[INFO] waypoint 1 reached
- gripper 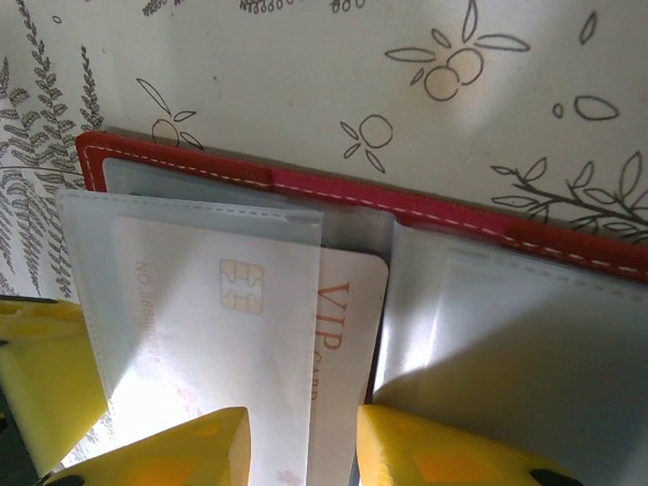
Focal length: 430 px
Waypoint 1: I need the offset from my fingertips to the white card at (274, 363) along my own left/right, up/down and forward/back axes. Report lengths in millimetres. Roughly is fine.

Left 7 millimetres, then up 12 millimetres, then forward 7 millimetres.

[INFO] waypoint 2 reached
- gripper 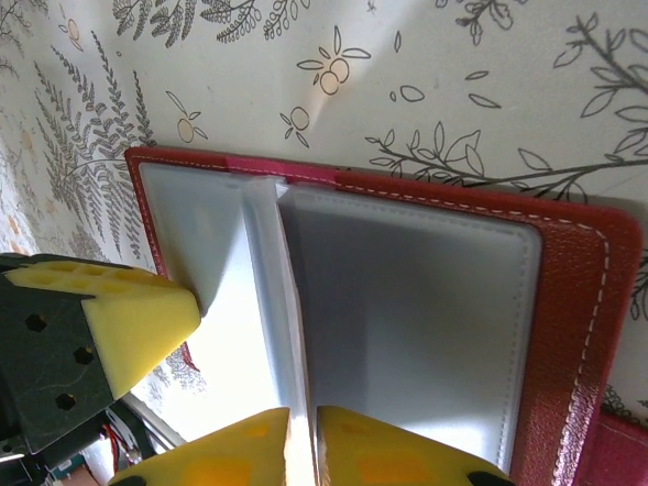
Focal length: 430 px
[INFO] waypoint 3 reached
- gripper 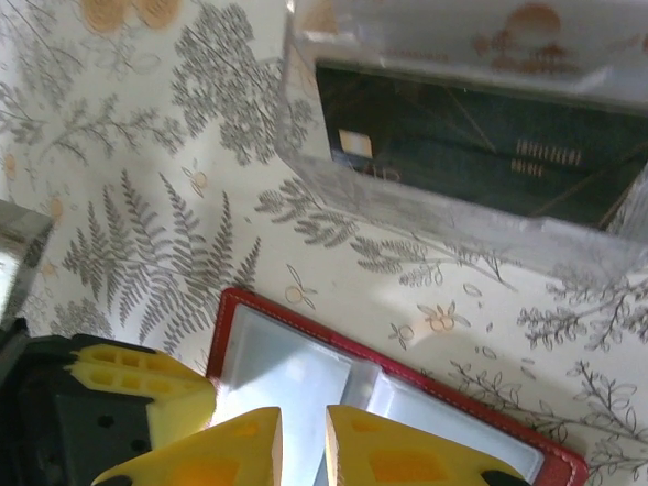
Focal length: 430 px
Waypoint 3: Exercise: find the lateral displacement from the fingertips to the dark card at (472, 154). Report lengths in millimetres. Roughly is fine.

Right 47 millimetres.

